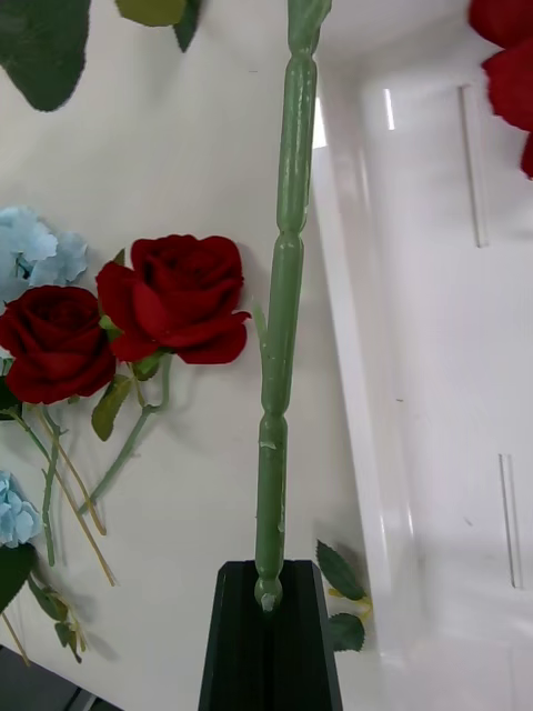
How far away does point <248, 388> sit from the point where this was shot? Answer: 30.0cm
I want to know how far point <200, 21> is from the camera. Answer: 26.9cm
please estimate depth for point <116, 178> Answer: 32.9cm
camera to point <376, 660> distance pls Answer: 28.6cm
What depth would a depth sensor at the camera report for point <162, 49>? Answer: 28.8cm
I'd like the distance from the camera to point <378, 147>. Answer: 21.8cm
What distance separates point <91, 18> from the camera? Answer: 31.4cm
